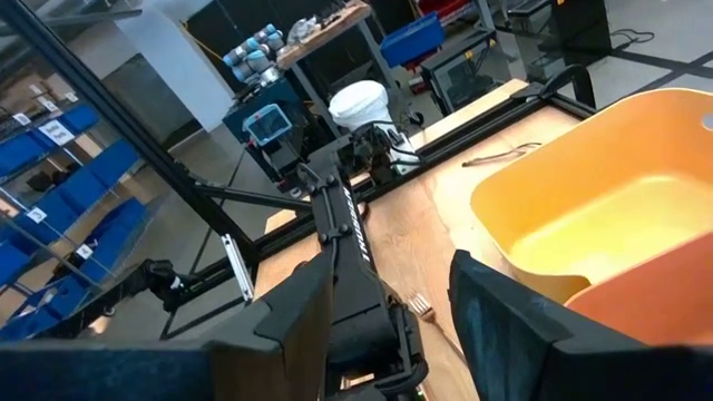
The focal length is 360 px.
**The surface at <156, 194> closer than the surface at <22, 76>? Return a boolean.**
False

**Verify: the surface at <267, 203> has smaller depth from the camera than the surface at <186, 65>. Return a boolean.**
True

**What's the depth to the surface at <146, 58> (feet)? Number only.**
15.6

**How far from the surface at <186, 65> is the surface at <146, 58> (feet)? Number only.**
1.7

**What's the z-distance of the surface at <116, 31> from the camera (feet)? Number only.**
15.0

**Please determine how far apart the surface at <267, 203> and the surface at <156, 194> are. I need it in feet. Number only.**
13.9

